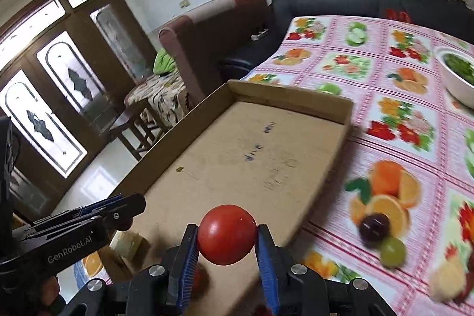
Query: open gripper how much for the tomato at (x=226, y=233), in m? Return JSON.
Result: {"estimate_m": 0.031}
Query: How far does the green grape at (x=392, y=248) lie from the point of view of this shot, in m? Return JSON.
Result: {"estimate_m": 0.115}
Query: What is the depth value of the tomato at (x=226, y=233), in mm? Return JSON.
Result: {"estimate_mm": 103}
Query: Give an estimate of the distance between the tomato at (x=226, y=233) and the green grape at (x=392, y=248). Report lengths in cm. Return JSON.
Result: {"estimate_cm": 12.9}
